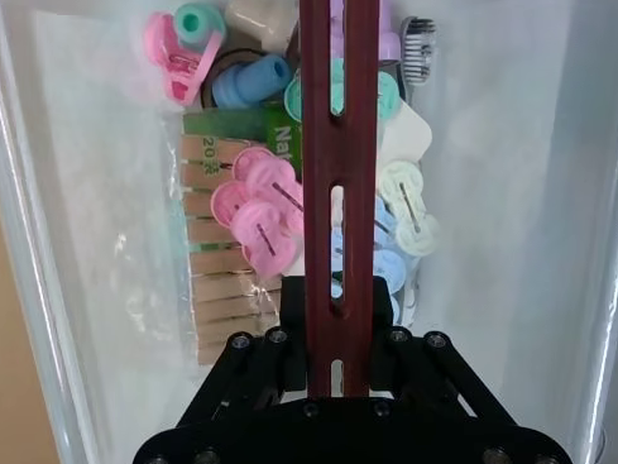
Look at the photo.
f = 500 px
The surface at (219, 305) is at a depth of 0.28 m.
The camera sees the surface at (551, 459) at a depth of 0.11 m.
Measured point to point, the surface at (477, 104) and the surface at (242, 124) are 0.13 m apart.
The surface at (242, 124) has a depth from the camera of 0.27 m.
